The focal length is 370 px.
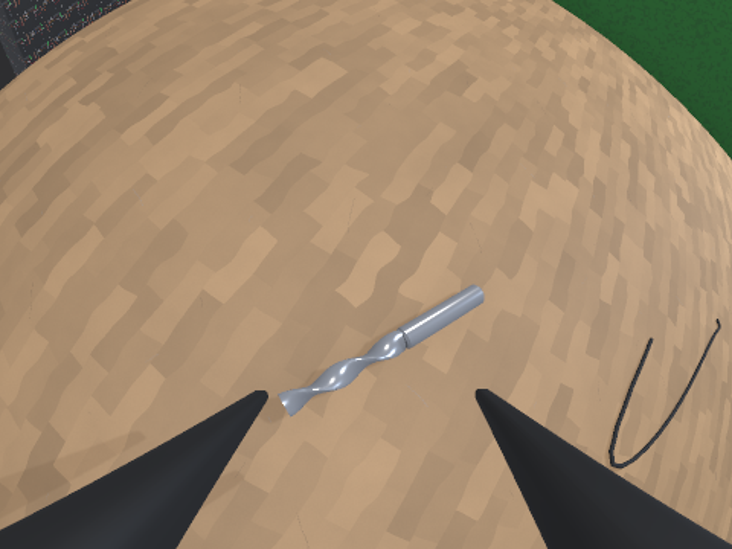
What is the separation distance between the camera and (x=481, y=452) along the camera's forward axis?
0.500ft

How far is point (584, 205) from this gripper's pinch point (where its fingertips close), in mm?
219

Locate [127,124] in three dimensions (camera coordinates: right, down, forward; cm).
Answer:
(-14.7, -9.1, 18.2)

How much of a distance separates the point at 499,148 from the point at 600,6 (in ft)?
1.542

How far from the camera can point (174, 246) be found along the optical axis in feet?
0.529

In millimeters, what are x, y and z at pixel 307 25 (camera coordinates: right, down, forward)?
(-50, -202, 252)

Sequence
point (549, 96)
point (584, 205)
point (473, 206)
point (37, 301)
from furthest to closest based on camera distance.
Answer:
point (549, 96) > point (584, 205) > point (473, 206) > point (37, 301)

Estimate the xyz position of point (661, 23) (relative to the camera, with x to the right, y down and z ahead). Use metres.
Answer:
(0.455, -0.396, 0.351)

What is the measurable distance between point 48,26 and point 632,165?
1.533 metres

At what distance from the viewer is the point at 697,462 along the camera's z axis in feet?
0.557

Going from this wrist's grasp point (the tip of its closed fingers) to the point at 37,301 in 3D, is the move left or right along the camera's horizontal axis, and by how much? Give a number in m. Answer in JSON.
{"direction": "left", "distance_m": 0.165}

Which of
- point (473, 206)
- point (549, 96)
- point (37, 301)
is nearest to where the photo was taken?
point (37, 301)

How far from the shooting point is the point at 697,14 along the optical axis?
0.296 metres

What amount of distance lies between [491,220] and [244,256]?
138mm

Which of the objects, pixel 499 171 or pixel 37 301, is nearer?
pixel 37 301

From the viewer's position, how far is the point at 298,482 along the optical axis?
0.133 m

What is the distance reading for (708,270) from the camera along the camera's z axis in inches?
9.94

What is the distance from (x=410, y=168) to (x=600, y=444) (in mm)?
194

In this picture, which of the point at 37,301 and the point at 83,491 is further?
the point at 37,301

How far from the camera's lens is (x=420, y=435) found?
15.1 cm

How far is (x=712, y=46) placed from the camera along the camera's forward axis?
1.031 feet

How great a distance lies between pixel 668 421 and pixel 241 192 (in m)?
0.299

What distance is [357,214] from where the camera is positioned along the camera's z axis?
18.8 centimetres

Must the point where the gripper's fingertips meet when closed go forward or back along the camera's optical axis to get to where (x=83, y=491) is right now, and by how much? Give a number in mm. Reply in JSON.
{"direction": "back", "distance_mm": 69}

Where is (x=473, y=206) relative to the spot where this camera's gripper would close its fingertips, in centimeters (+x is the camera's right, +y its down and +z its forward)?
(6.1, -7.8, 9.7)

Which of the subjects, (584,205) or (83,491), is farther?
(584,205)

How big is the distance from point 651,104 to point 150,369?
604mm
